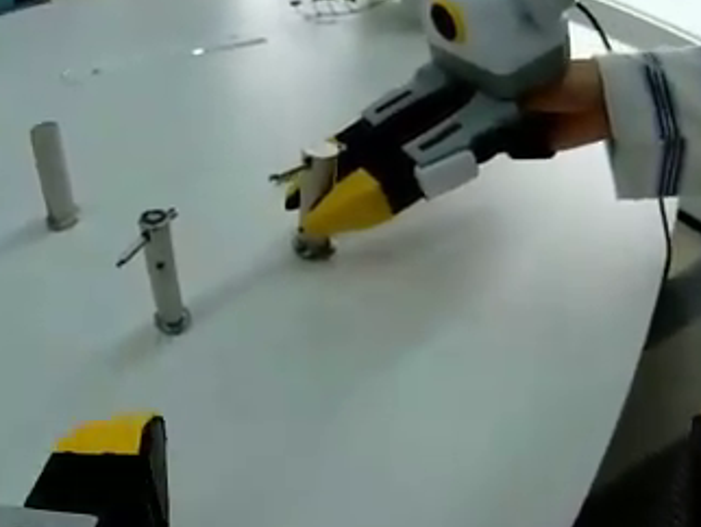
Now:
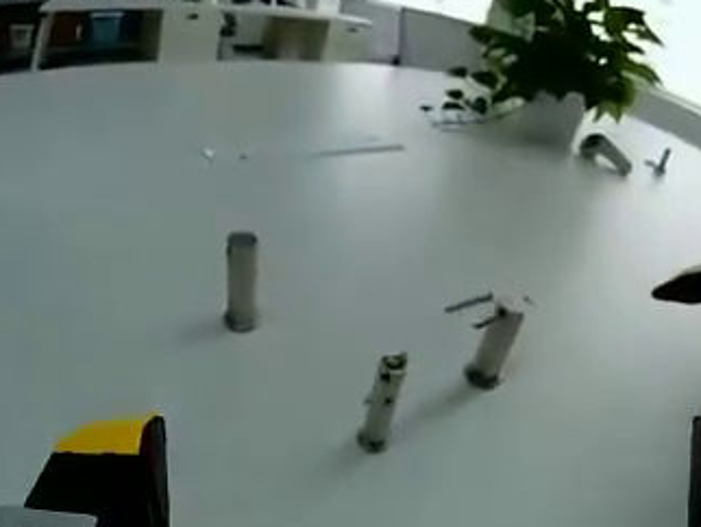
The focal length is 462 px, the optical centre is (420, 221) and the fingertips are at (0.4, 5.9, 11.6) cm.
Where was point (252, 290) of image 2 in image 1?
[65, 184]
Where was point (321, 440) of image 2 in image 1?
[118, 328]
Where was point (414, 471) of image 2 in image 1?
[221, 349]
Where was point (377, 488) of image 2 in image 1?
[181, 372]
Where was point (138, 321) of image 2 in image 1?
out of view
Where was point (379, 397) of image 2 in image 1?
[151, 262]
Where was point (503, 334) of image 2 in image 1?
[314, 186]
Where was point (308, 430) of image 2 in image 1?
[108, 319]
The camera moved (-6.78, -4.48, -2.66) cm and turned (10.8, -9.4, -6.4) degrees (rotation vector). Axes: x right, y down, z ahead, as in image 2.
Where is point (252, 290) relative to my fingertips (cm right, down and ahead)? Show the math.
Same point in image 1: (65, 184)
Lens distortion: too large to triangulate
Depth by eye ≈ 27.4 cm
Right of the camera ≈ -10.6 cm
Down from the camera ≈ 4.3 cm
Offset = (right, down, depth) - fingertips = (-10.6, 4.3, 27.4) - (0.4, 5.9, 11.6) = (-11.0, -1.6, 15.8) cm
Between the fingers? no
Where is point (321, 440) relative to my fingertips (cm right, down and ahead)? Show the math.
Same point in image 1: (118, 328)
Lens distortion: too large to triangulate
Depth by eye ≈ 22.5 cm
Right of the camera ≈ -5.4 cm
Down from the camera ≈ 11.8 cm
Offset = (right, down, depth) - fingertips = (-5.4, 11.8, 22.5) - (0.4, 5.9, 11.6) = (-5.8, 5.9, 10.9) cm
Between the fingers? no
